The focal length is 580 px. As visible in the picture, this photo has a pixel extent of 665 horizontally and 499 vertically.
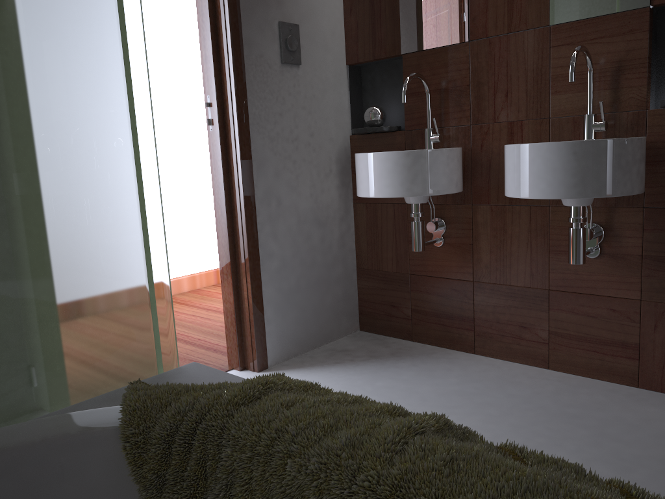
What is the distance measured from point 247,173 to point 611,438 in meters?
1.55

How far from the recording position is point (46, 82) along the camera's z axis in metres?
0.98

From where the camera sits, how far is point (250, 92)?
7.38ft

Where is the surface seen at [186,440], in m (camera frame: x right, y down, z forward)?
(-0.20, 0.27, 0.80)

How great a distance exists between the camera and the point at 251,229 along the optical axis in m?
2.30

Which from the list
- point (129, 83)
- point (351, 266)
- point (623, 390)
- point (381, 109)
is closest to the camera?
point (129, 83)

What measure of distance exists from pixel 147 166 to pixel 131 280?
8.9 inches

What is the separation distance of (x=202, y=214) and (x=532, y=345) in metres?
2.51

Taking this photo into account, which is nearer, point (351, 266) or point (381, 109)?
point (381, 109)

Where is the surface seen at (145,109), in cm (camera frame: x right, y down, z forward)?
(-36, -27, 111)

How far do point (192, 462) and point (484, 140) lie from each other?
181 cm

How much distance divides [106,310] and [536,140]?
1651 millimetres

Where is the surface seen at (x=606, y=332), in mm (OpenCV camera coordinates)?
(980, 299, 2062)

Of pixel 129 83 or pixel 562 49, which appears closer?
pixel 129 83

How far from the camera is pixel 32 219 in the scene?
3.20 feet

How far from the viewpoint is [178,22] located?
149 inches

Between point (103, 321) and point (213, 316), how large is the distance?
87.3 inches

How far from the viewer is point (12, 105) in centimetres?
94

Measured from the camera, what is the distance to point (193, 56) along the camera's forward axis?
3.87 m

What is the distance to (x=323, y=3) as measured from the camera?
2.52m

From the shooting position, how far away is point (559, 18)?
6.55ft

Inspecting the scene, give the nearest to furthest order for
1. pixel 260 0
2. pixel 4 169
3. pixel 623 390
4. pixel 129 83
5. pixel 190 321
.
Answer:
pixel 4 169
pixel 129 83
pixel 623 390
pixel 260 0
pixel 190 321

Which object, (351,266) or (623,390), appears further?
(351,266)
